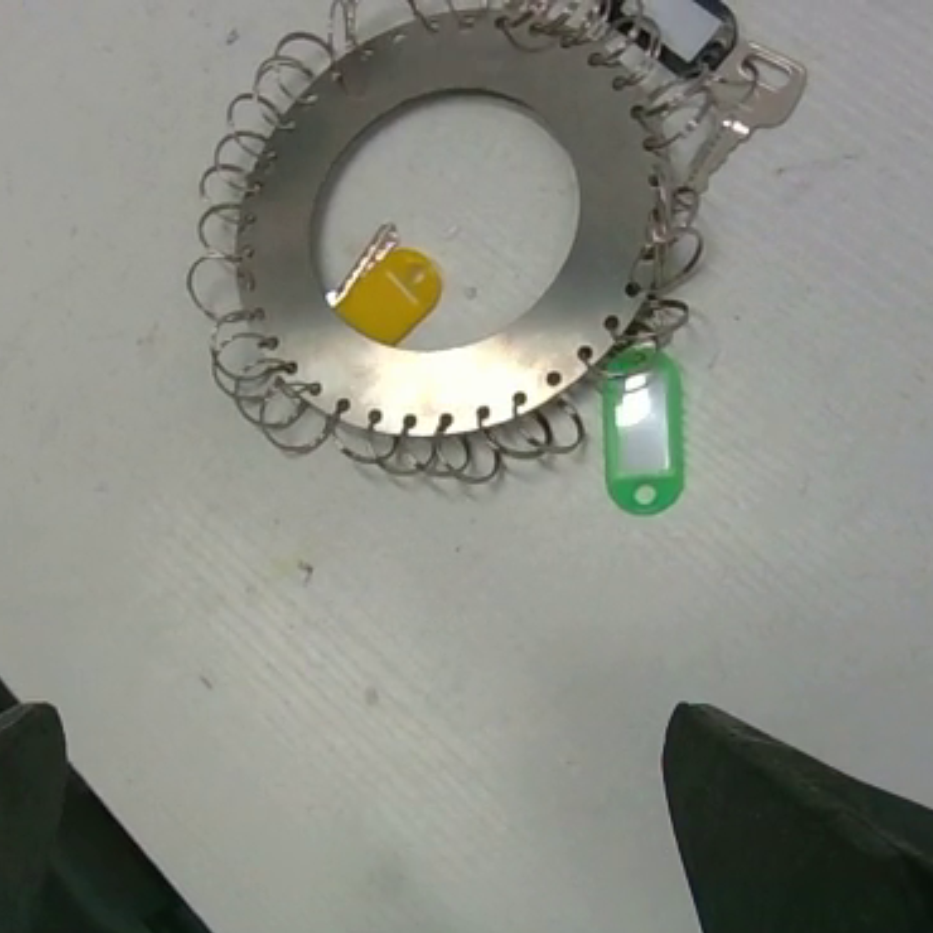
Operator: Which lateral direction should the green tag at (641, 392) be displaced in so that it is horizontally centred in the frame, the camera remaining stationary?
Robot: left
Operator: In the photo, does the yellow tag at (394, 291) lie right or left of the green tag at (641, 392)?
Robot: left
